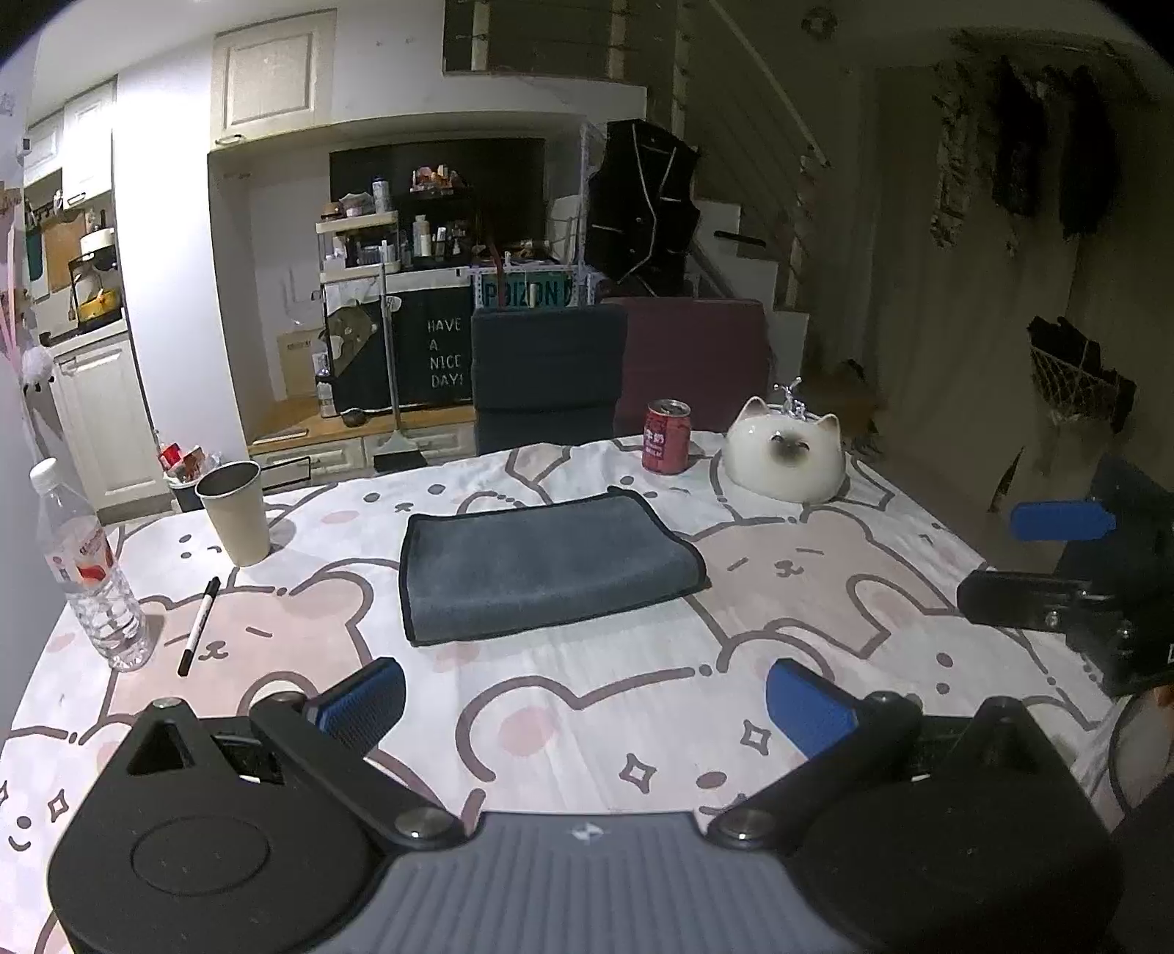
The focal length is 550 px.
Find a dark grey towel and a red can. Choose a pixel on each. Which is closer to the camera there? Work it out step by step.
Dark grey towel: at (491, 574), depth ≈ 54.2 cm
Red can: at (666, 422), depth ≈ 70.9 cm
Comparison: 54.2 < 70.9
Closer: dark grey towel
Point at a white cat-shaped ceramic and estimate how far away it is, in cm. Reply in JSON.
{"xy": [780, 455], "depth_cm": 67.5}
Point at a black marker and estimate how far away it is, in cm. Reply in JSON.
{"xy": [213, 584], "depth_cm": 51.1}
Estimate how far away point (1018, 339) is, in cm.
177.6
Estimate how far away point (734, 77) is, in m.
1.634
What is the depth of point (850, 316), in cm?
280.7
